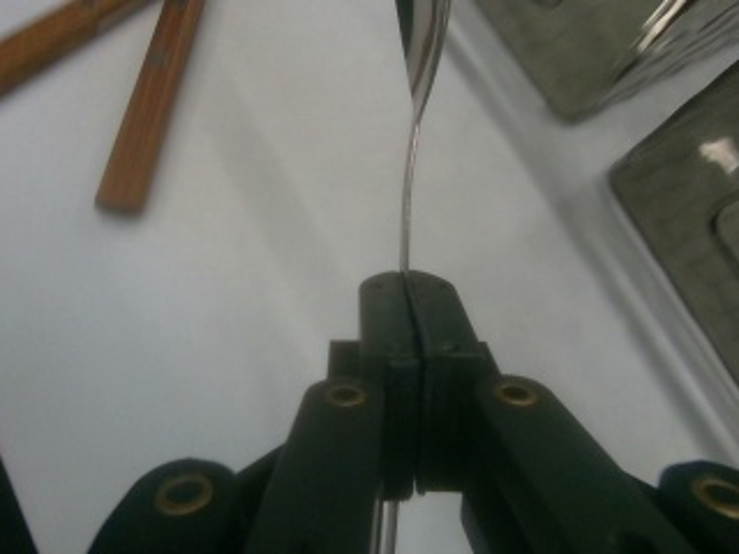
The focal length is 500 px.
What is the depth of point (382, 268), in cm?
18.9
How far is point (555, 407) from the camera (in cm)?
6.8
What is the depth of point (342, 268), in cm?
18.7
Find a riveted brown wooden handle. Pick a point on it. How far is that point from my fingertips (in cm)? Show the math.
Where the fingertips would meet: at (397, 306), depth ≈ 11.2 cm
Riveted brown wooden handle: at (125, 185), depth ≈ 17.6 cm
Ahead = object depth - fingertip depth = 17.6 - 11.2 = 6.4 cm
Right of the fingertips ≈ -9.0 cm
Down from the fingertips ≈ -3.9 cm
Distance = √(ahead² + right² + down²) = √(6.4² + (-9.0)² + (-3.9)²) = 11.7 cm
